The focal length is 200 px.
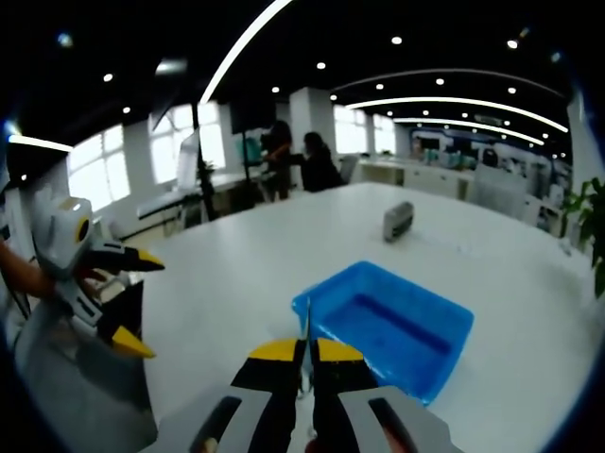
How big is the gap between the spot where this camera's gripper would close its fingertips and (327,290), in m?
0.109

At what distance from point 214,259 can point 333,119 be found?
13.513 feet

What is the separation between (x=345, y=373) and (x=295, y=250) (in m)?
0.360

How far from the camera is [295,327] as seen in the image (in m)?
0.237

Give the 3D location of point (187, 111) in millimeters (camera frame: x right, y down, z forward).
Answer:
(-2503, -2755, 3076)

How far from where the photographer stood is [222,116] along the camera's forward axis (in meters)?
3.491

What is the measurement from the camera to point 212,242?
0.507 metres

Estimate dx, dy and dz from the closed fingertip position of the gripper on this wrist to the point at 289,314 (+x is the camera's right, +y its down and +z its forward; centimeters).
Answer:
(-2.5, 3.8, 13.2)

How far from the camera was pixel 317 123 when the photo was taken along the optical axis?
3.384 metres

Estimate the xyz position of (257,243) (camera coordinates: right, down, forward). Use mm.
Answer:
(-113, 8, 472)

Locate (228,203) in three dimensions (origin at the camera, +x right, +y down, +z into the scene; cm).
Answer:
(-106.4, -51.8, 261.2)

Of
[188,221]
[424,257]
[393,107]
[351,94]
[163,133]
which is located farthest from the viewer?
[393,107]

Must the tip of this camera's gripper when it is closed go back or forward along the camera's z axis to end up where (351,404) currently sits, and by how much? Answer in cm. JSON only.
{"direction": "back", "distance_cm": 7.8}

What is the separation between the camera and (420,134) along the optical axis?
3861mm

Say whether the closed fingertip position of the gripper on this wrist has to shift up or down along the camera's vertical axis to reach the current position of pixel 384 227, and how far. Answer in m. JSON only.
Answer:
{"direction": "up", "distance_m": 0.090}

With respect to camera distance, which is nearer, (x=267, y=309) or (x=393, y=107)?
(x=267, y=309)

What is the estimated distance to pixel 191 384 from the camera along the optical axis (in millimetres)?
153

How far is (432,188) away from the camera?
6.523 ft

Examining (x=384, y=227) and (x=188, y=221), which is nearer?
(x=384, y=227)

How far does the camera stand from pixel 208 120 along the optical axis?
3378mm

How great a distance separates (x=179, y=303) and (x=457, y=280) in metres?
0.478

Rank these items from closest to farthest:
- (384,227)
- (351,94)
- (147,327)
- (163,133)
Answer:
(147,327), (384,227), (163,133), (351,94)

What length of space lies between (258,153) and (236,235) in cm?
137.3

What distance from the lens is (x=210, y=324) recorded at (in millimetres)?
243

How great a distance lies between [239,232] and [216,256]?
0.133 metres

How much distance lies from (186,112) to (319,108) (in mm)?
2825

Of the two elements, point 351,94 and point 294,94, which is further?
point 351,94
